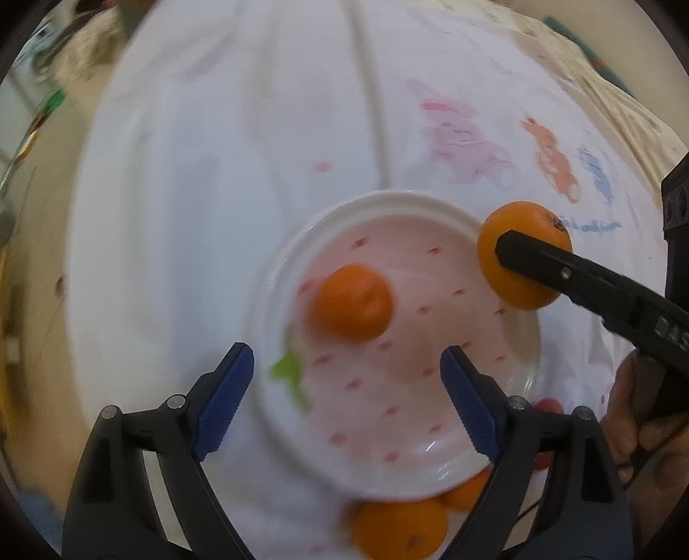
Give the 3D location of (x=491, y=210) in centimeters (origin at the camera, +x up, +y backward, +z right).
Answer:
(5.8, -20.6, 12.9)

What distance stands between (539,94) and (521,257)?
48.3cm

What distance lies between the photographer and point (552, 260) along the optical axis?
0.090 metres

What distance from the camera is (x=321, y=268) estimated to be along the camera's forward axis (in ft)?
0.513

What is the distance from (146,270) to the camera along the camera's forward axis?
0.375 feet

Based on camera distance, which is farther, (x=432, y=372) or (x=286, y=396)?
(x=432, y=372)

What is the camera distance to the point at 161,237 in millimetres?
120

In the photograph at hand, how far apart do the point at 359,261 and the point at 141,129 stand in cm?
19.1

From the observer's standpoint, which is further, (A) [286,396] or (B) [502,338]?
(B) [502,338]

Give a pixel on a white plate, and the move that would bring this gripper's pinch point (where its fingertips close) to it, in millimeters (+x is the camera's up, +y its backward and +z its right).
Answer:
(379, 207), offset (80, -38, 22)

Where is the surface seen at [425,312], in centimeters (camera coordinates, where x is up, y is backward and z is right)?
(-2.5, -17.6, 5.5)

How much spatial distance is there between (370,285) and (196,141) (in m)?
0.155

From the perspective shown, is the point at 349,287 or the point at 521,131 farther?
the point at 521,131

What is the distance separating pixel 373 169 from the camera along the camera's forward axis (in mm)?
191

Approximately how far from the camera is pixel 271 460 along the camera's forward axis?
0.118 meters

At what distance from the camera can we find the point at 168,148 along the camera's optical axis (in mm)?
131

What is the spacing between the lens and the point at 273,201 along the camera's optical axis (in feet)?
0.543

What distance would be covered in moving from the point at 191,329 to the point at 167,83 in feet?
0.647
